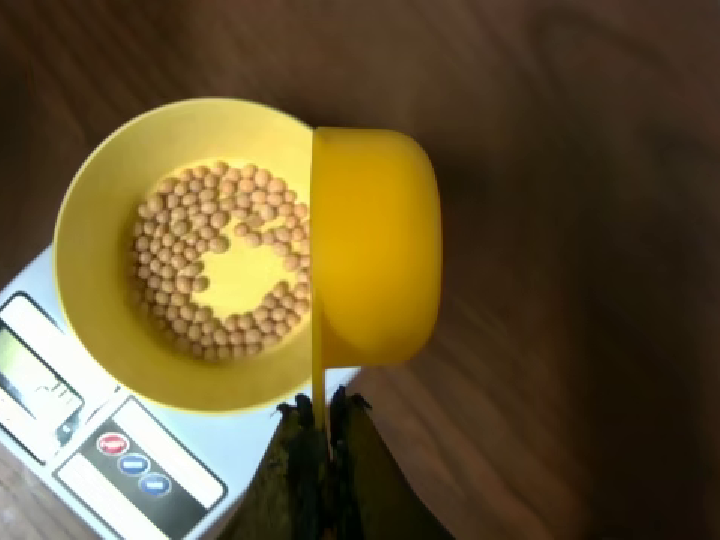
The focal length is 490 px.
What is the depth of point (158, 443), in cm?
23.7
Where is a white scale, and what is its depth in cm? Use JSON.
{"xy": [149, 465], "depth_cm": 23.7}
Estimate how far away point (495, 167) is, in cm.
29.0
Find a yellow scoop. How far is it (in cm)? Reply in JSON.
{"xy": [375, 201], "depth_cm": 9.8}
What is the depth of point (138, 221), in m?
0.216
